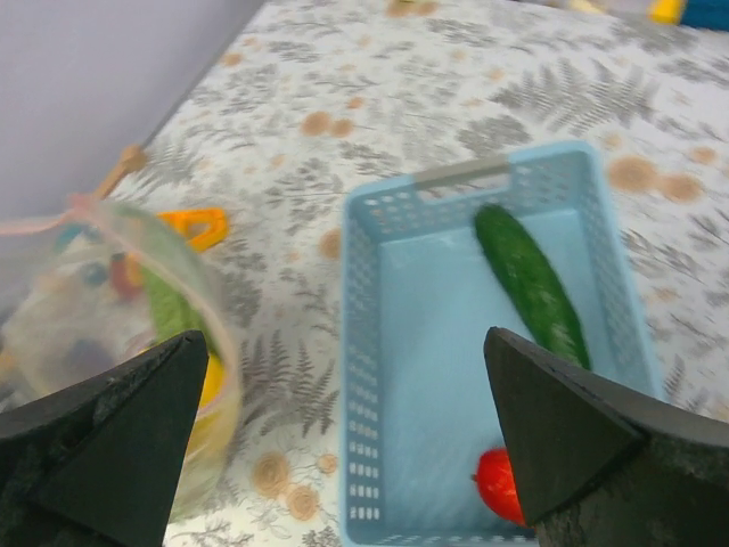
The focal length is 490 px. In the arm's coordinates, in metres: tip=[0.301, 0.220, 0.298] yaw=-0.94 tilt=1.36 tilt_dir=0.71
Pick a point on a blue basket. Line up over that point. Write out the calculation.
Blue basket: pixel (425, 299)
Where the gripper would land: (481, 457)
Error right in the picture ≈ -0.034 m
Error up in the picture ≈ 0.144 m
Picture right, in the arm's axes = (cos(yaw), sin(yaw)) = (cos(-0.94), sin(-0.94)) = (0.590, -0.808)
Picture up, in the arm's axes = (-sin(yaw), cos(yaw)) = (0.808, 0.590)
Move = error right · picture right + error up · picture up = -0.034 · (0.590, -0.808) + 0.144 · (0.808, 0.590) = (0.096, 0.112) m
New position = tip + move = (0.301, 0.220) + (0.096, 0.112) = (0.397, 0.332) m
Length of the move = √(0.096² + 0.112²) = 0.148 m
Lined up to begin with (within 0.02 m)? 0.148 ≥ 0.02, so no
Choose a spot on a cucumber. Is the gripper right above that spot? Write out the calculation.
Cucumber: pixel (525, 274)
Where the gripper would land: (481, 457)
Error right in the picture ≈ 0.057 m
Error up in the picture ≈ 0.133 m
Picture right, in the arm's axes = (cos(yaw), sin(yaw)) = (cos(-0.94), sin(-0.94)) = (0.590, -0.808)
Picture up, in the arm's axes = (-sin(yaw), cos(yaw)) = (0.808, 0.590)
Move = error right · picture right + error up · picture up = 0.057 · (0.590, -0.808) + 0.133 · (0.808, 0.590) = (0.141, 0.032) m
New position = tip + move = (0.301, 0.220) + (0.141, 0.032) = (0.442, 0.252) m
Length of the move = √(0.141² + 0.032²) = 0.145 m
Lined up (within 0.02 m)? 0.145 ≥ 0.02, so no
